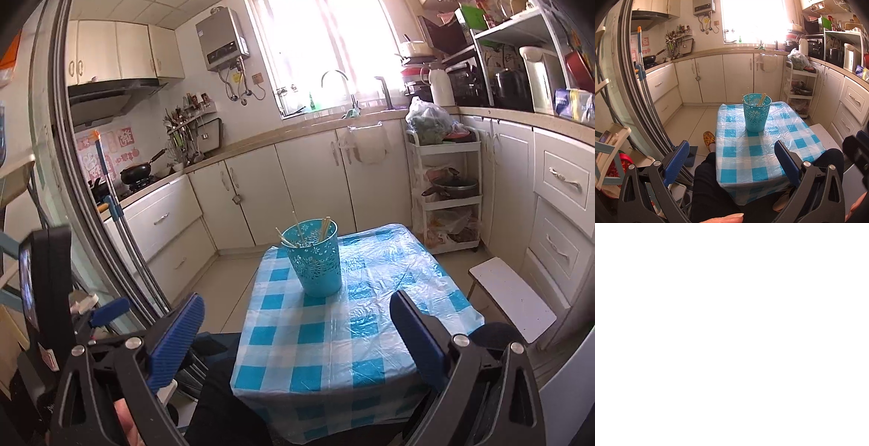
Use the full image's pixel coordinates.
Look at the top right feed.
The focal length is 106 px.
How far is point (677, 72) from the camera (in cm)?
129.7
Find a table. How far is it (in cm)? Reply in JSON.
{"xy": [759, 164], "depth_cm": 35.3}
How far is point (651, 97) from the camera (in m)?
0.462
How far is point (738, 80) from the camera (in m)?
1.277
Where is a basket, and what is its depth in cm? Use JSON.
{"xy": [757, 114], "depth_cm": 43.4}
